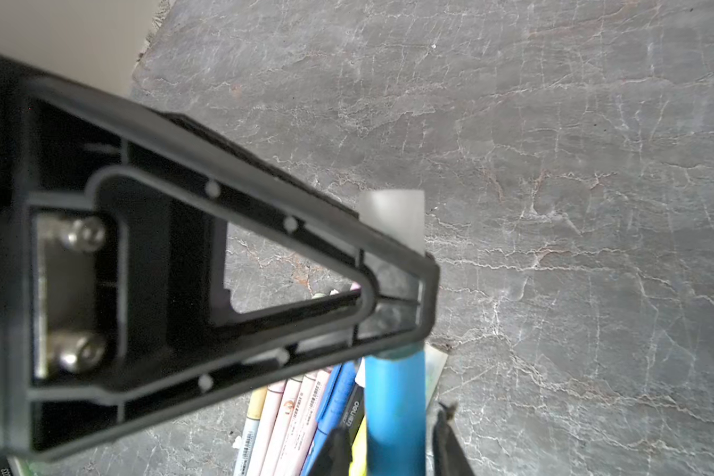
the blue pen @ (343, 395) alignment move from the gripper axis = Left: 1 inch / down: 4 inches
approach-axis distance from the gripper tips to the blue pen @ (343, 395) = 4 inches
